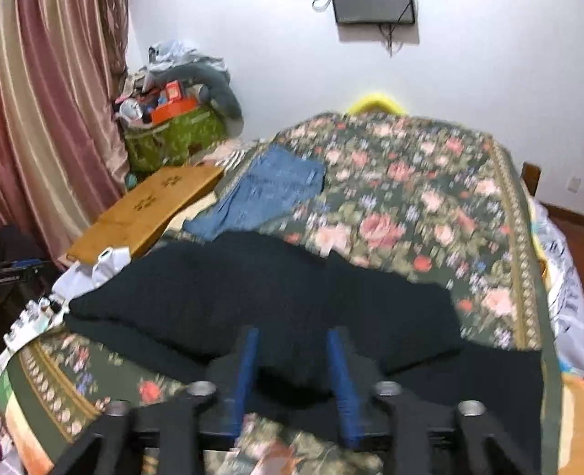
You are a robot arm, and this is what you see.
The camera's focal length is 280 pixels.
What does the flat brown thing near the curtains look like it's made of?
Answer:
Wood
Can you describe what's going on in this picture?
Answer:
A robot gripper with two blue fingers is held in front of a bed with a floral cover, where dark clothing and a piece of blue denim are laid out. Around it are a brown wooden item, a green container piled with assorted things, and long curtains on the left. A plain pale wall is in the background.
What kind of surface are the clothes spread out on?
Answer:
They are lying on a bed with a dark green, rose-patterned cover.
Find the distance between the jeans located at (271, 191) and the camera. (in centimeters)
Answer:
About 64.5 centimetres
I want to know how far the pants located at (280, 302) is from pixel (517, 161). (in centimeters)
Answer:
About 161.7 centimetres
